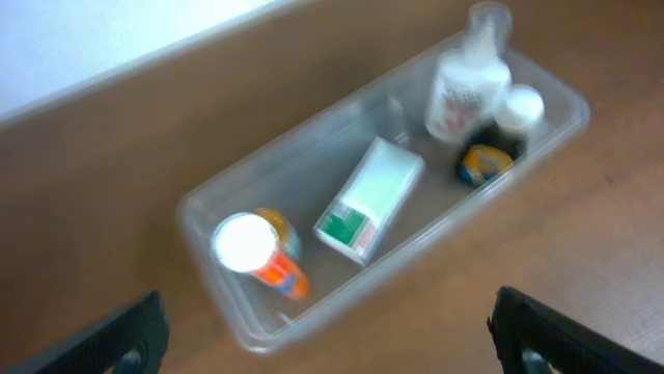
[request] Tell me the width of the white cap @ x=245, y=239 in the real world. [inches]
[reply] 1.4 in
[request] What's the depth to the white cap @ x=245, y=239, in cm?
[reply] 20.1 cm
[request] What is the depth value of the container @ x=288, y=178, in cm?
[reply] 38.3 cm
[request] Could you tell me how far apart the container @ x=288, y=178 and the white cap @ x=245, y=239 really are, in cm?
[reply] 18.7 cm
